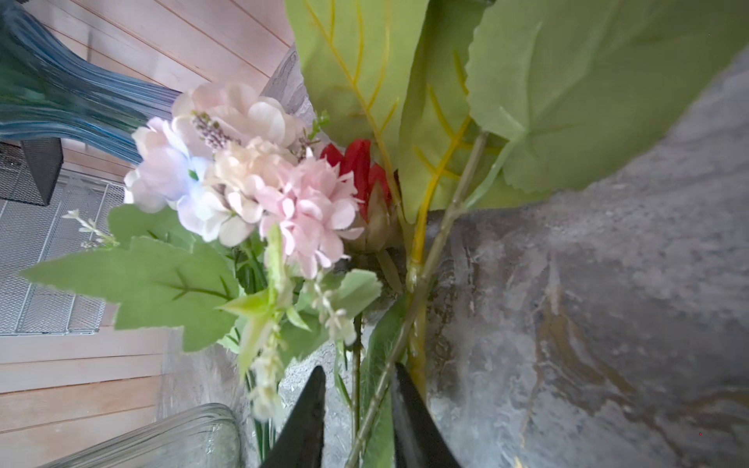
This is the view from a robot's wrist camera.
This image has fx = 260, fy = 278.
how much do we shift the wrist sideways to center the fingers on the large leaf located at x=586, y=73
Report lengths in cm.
6.3 cm right.
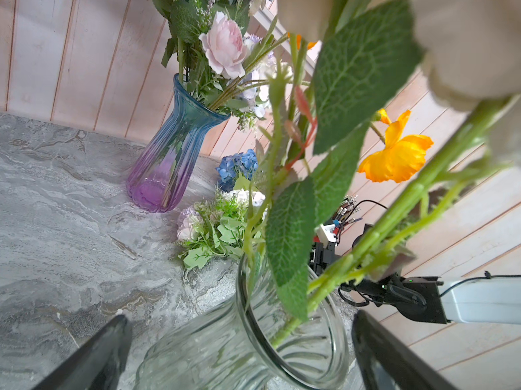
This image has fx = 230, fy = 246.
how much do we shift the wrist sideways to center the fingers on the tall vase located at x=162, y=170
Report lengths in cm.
13.1 cm left.
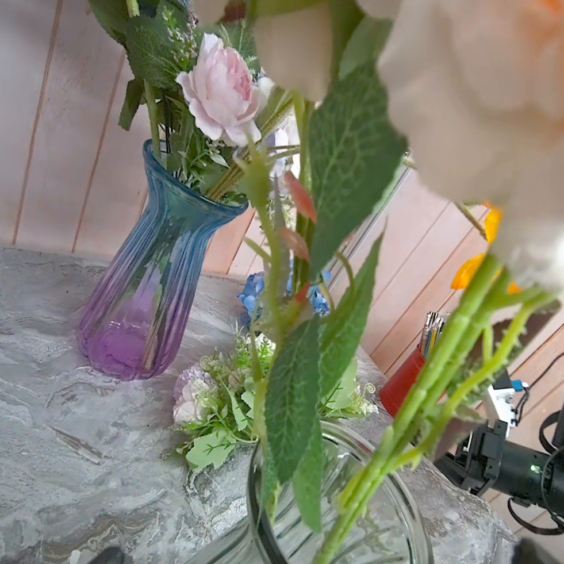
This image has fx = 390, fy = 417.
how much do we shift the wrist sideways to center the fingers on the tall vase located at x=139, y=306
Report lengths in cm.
17.8 cm left.
